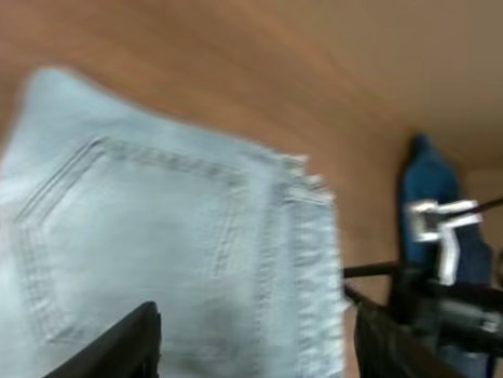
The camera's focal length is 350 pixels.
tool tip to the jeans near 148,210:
191 mm
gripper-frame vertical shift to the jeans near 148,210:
54 mm down
